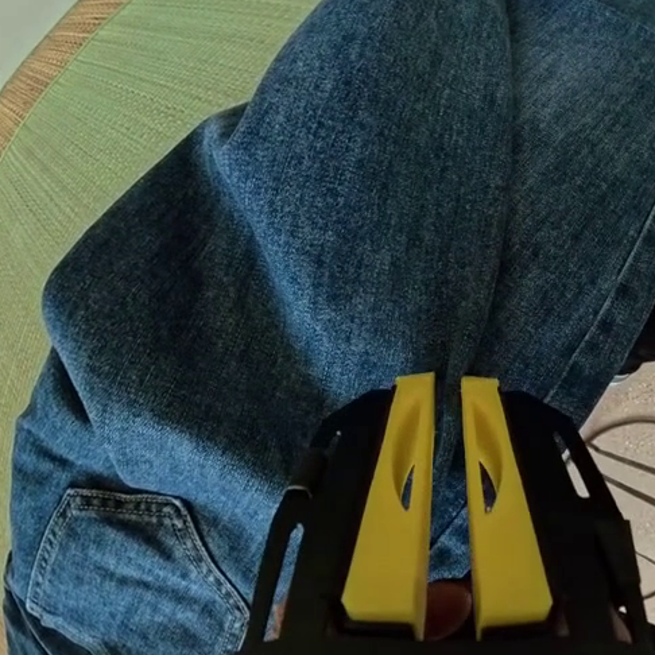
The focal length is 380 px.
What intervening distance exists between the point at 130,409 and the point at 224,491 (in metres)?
0.058

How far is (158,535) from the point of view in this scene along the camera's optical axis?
197 mm

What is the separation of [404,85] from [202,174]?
11.3 centimetres

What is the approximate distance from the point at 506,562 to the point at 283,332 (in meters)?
0.150

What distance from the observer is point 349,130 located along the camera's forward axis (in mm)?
176

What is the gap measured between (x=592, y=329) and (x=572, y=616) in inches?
6.11

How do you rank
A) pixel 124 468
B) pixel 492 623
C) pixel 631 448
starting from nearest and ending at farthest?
pixel 492 623
pixel 124 468
pixel 631 448

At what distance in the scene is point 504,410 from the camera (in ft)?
0.309

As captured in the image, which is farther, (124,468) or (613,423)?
(613,423)

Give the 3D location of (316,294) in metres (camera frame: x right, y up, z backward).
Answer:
(-0.005, 0.015, -0.177)

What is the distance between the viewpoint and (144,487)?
18.9 cm

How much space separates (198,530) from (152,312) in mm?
122

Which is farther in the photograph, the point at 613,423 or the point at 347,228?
the point at 613,423

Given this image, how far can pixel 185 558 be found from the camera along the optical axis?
0.636 ft

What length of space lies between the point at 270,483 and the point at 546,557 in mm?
126

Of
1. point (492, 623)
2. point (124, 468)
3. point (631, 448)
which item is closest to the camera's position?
point (492, 623)

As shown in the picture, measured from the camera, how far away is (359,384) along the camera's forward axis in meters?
0.178

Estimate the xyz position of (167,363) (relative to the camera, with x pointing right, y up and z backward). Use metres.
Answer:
(-0.069, -0.013, -0.161)

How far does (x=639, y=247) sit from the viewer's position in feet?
0.512

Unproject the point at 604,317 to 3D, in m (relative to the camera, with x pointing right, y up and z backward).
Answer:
(0.136, 0.010, -0.156)

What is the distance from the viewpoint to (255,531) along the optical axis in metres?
0.190

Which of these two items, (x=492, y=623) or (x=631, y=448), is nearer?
(x=492, y=623)

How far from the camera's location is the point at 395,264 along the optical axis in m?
0.180
